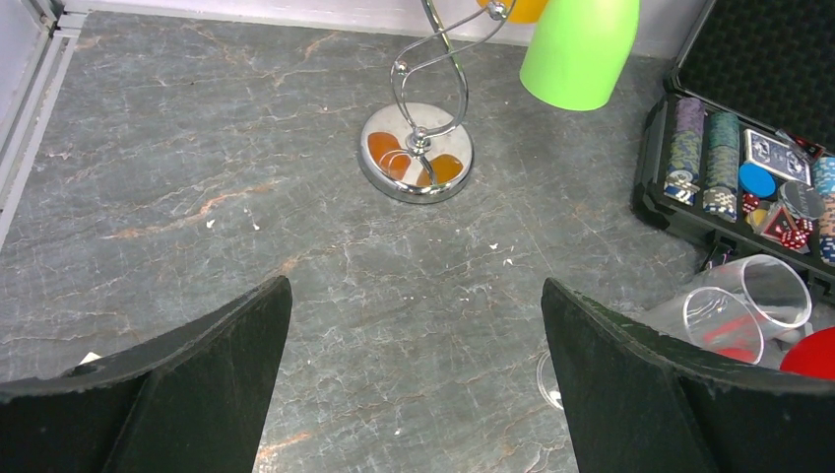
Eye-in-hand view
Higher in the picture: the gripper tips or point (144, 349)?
The gripper tips

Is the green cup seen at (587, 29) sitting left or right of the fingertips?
Right

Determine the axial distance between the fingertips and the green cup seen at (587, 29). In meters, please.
0.239m

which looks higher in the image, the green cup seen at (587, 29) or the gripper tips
The green cup seen at (587, 29)

